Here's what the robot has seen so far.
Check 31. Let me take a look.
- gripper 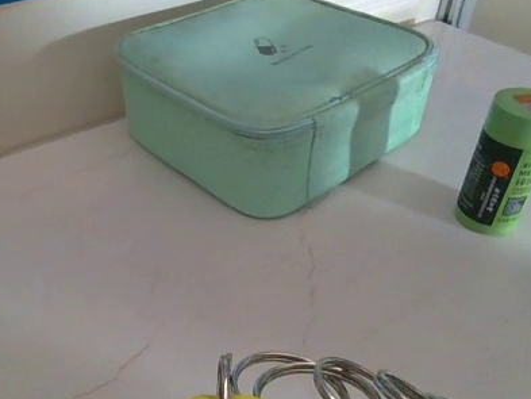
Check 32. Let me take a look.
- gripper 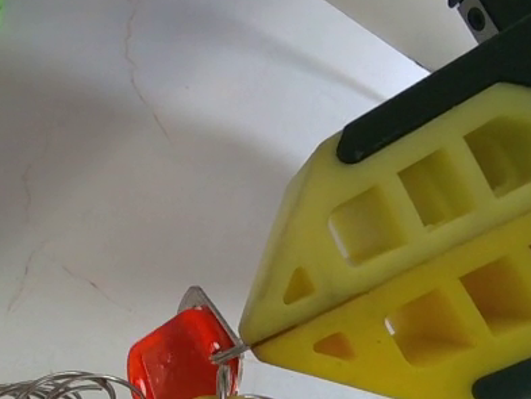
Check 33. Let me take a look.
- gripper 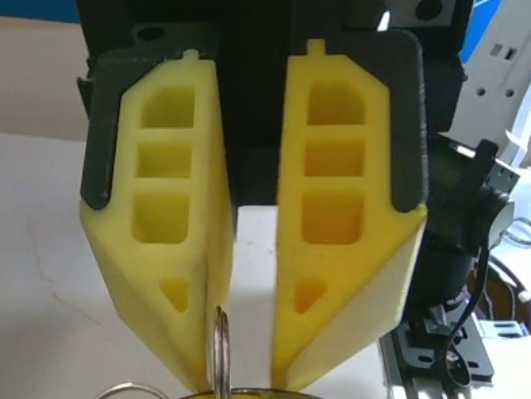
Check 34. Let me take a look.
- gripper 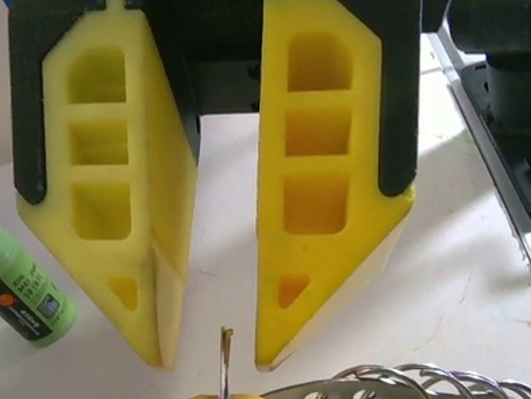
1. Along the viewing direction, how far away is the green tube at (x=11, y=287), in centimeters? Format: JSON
{"estimate_cm": 39.7}
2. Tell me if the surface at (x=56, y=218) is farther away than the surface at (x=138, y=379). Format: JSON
{"estimate": false}
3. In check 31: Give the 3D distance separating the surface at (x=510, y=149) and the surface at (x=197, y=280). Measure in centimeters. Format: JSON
{"estimate_cm": 24.5}
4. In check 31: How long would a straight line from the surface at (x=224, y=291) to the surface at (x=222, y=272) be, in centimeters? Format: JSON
{"estimate_cm": 1.9}
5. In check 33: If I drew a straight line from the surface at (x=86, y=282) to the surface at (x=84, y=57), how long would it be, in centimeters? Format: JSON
{"estimate_cm": 38.3}
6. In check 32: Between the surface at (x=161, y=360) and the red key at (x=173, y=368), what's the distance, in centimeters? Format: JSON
{"estimate_cm": 0.4}
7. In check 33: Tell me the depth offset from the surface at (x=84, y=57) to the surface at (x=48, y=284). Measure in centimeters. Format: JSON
{"estimate_cm": -27.4}
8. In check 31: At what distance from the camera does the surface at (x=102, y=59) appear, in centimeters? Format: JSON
{"estimate_cm": 56.5}
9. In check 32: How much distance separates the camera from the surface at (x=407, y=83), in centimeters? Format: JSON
{"estimate_cm": 55.9}
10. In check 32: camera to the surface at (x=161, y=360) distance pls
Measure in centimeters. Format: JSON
{"estimate_cm": 11.4}
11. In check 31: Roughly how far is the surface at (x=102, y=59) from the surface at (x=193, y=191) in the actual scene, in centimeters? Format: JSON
{"estimate_cm": 20.2}
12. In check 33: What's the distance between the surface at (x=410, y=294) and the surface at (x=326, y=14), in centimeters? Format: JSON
{"estimate_cm": 37.2}
